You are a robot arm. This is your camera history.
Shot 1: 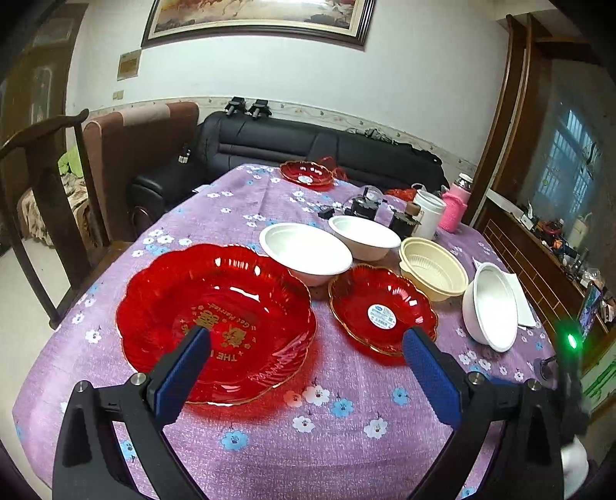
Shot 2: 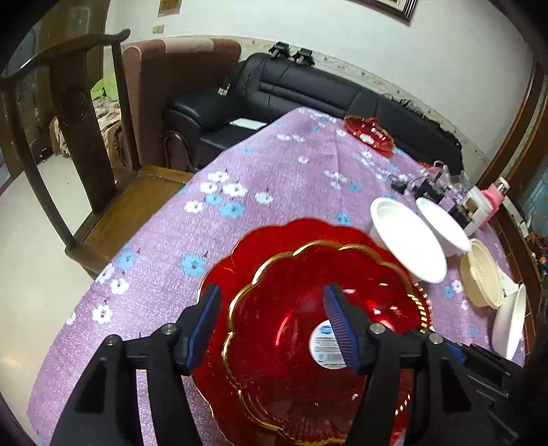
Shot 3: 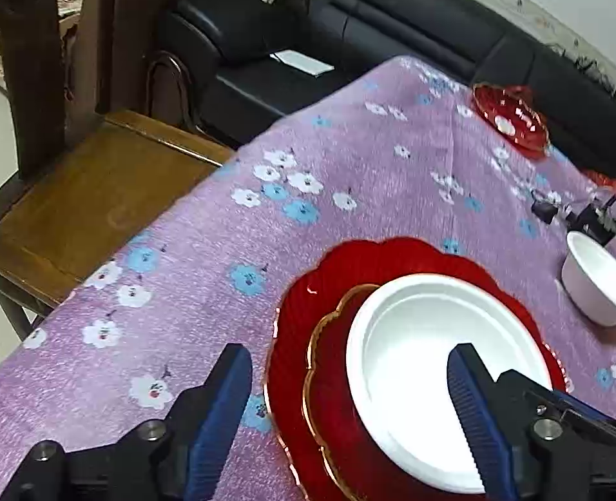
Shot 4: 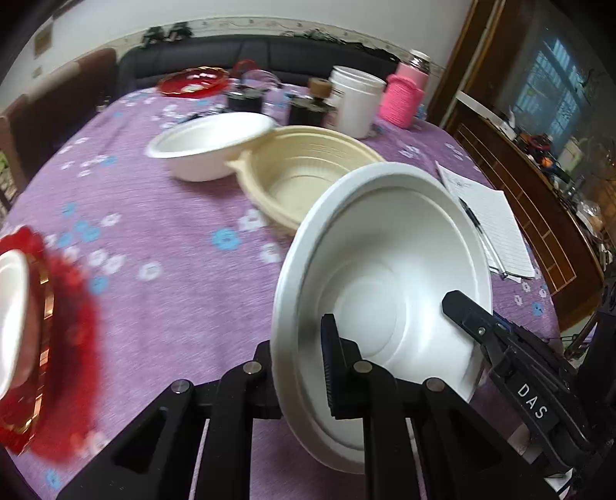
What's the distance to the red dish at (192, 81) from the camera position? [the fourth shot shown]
15.7 inches
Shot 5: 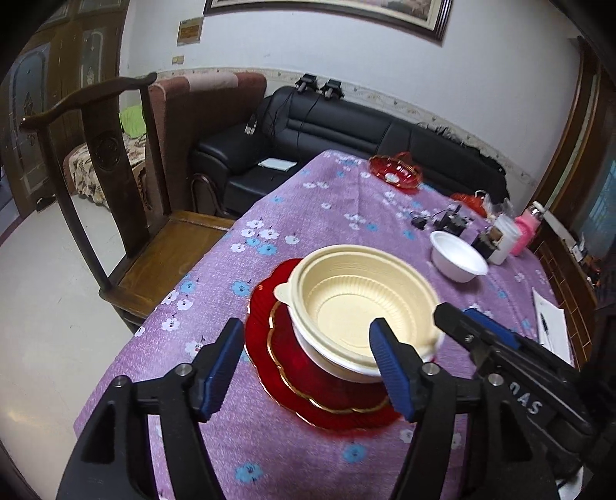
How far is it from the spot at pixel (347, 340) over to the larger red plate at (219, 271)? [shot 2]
3.6 inches
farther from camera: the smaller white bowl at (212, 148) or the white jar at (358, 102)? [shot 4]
the white jar
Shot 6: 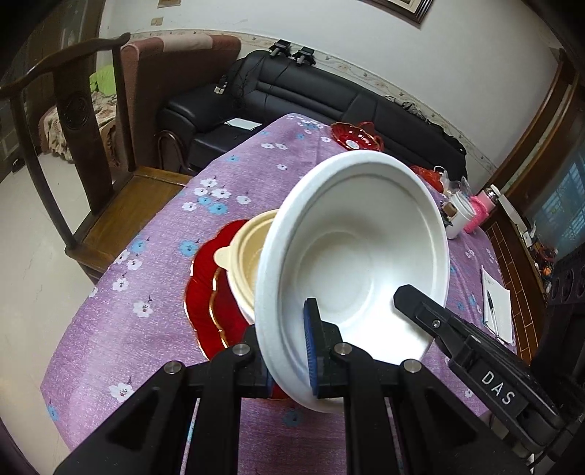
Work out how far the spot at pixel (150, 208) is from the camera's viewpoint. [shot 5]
48.6 inches
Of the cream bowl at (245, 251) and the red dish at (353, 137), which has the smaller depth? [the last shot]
the cream bowl
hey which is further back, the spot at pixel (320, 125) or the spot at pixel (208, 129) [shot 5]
the spot at pixel (320, 125)
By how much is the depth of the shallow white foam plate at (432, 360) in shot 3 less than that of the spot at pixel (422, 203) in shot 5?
13.7 inches
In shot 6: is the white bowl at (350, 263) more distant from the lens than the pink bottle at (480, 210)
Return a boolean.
false
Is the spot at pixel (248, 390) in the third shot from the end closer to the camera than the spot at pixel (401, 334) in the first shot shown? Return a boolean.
true
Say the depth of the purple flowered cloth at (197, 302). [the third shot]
8.6 inches
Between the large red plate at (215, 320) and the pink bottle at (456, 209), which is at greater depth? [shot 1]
the pink bottle
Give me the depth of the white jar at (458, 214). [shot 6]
17.7 inches
